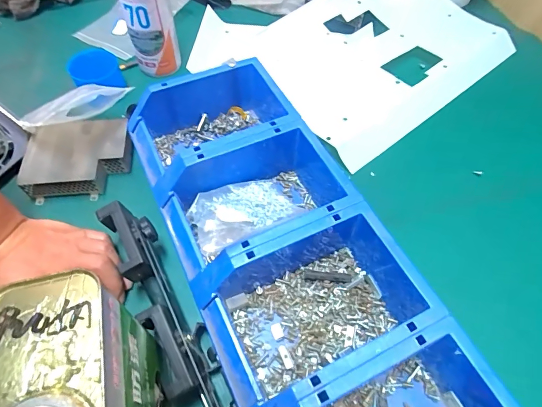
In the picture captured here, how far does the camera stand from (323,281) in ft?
1.226

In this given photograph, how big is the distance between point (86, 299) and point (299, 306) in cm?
21.4

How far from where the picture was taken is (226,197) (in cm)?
41.7

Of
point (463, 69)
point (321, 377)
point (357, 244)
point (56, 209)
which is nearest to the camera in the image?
point (321, 377)

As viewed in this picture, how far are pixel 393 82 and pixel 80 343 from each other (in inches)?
20.33

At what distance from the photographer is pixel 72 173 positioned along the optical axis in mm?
420

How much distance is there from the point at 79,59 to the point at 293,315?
447mm

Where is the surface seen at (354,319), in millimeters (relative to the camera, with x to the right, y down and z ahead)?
(81, 113, 362)

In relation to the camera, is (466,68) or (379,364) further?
(466,68)

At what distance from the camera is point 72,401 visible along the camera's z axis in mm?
175

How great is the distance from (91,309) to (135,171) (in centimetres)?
29.1

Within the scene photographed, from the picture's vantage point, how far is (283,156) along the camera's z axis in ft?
1.505

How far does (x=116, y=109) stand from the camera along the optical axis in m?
0.516

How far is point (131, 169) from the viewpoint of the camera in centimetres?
46.5

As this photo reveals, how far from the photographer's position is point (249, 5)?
0.677 m

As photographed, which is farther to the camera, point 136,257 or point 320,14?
point 320,14

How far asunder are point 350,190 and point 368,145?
0.146 metres

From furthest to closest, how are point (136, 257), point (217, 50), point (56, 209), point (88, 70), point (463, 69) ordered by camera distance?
point (217, 50), point (463, 69), point (88, 70), point (56, 209), point (136, 257)

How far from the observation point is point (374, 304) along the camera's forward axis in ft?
1.211

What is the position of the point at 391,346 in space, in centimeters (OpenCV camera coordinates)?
(9.2, 10.9, 28.4)

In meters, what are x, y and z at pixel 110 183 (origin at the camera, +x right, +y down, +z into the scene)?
(-0.198, -0.025, 0.458)

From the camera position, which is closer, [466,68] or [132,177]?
[132,177]

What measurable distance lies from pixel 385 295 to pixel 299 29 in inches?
18.20
